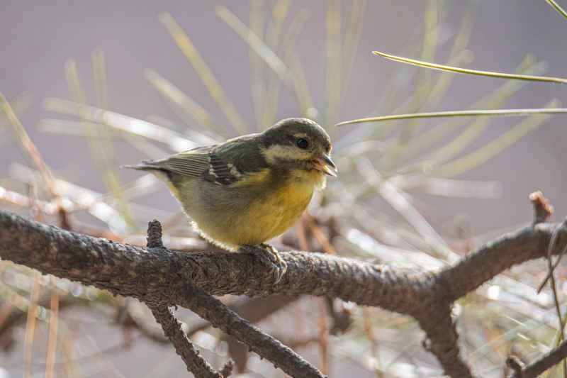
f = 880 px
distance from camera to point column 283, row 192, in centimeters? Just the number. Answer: 33.7
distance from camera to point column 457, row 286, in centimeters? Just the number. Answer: 32.3
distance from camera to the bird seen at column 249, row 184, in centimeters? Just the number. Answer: 34.4
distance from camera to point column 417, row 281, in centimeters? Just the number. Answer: 32.1
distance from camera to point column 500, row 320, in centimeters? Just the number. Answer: 36.0
